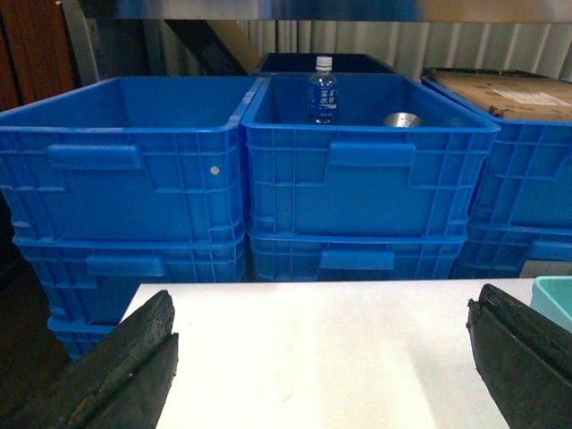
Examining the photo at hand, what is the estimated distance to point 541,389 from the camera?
0.079 metres

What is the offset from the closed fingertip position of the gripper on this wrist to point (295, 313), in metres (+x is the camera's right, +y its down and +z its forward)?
(-0.003, 0.090, 0.354)

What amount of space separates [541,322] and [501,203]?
51.1 cm

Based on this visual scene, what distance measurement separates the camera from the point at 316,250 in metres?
0.514

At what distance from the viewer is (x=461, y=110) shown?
518mm

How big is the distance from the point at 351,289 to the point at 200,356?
0.212m

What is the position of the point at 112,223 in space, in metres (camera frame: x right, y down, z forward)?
(-0.232, 0.000, 0.467)

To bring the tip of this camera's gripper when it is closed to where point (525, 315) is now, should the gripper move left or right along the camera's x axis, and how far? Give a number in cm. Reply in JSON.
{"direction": "right", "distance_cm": 4.6}

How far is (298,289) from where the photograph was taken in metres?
0.490

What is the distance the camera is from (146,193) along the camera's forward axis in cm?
44.2

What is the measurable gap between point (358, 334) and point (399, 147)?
226 millimetres

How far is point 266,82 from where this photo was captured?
0.702 metres

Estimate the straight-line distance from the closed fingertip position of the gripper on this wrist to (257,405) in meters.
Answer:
0.292

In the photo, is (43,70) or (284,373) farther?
(43,70)

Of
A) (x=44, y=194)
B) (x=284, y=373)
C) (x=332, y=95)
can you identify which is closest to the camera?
(x=284, y=373)

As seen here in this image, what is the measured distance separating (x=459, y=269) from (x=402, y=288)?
0.156 meters

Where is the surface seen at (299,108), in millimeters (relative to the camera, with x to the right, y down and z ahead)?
(19, -258, 805)

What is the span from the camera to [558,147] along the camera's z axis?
1.557 feet

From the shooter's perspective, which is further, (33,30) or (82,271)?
(33,30)

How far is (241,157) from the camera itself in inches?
18.51

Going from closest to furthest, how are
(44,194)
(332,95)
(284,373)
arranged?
(284,373) → (44,194) → (332,95)

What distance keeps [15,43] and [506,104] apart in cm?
97.0

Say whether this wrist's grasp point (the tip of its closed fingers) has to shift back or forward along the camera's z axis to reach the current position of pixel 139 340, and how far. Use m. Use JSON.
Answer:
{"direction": "back", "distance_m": 0.021}

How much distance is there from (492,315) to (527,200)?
0.516 meters

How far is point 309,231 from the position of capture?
506 mm

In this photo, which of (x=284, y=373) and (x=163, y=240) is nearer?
(x=284, y=373)

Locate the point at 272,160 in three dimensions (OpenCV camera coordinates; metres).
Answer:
(-0.024, -0.079, 0.450)
